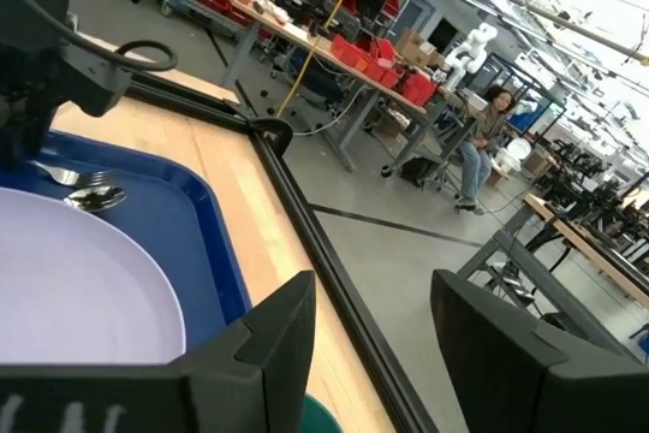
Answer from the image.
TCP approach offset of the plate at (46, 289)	15.1 cm
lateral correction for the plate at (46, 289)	Left
